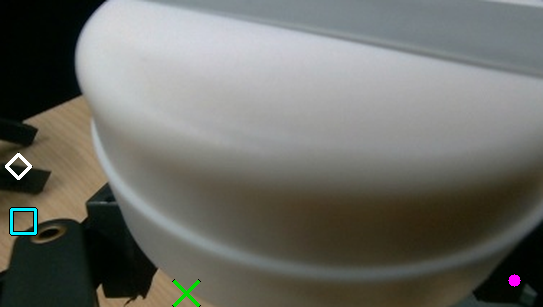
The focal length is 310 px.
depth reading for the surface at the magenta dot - 7.7 cm.
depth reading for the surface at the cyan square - 26.3 cm.
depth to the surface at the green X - 21.0 cm.
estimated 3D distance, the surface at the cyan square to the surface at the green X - 16.9 cm.
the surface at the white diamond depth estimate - 26.7 cm.
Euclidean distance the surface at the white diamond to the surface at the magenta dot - 34.0 cm.
